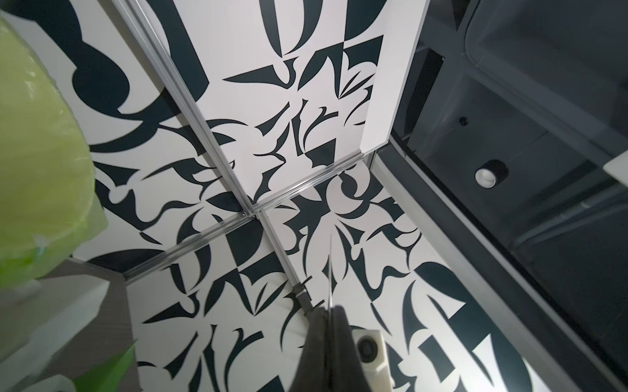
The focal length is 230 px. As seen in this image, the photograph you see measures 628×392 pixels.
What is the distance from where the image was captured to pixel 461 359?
2.167 feet

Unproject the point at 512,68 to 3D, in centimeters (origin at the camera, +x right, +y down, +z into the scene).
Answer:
(140.2, -84.4, 151.6)

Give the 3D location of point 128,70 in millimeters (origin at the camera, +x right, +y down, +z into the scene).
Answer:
(-320, -204, 406)

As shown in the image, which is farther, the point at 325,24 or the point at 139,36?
the point at 325,24

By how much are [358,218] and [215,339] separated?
60.4 cm

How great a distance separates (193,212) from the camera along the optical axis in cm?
75.6

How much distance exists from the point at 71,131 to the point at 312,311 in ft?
2.178

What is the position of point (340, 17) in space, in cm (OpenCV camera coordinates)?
(6.1, -38.0, 50.8)

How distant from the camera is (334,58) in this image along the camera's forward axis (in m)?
0.584

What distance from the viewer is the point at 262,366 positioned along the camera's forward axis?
2.232ft

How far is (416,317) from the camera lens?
718mm

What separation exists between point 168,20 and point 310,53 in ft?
0.935

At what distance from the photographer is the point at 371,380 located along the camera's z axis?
0.692 ft

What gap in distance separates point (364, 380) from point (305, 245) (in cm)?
79.6

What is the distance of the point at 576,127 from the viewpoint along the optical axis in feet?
4.500

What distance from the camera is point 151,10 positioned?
1.181 ft

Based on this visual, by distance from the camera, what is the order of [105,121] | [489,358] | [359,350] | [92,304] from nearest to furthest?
[359,350], [92,304], [105,121], [489,358]

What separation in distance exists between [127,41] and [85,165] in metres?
0.243

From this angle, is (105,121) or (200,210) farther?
(200,210)

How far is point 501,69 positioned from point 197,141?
2.065 meters

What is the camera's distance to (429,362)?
66.1 centimetres

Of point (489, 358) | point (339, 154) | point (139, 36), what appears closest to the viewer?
point (139, 36)

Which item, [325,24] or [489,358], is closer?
[325,24]
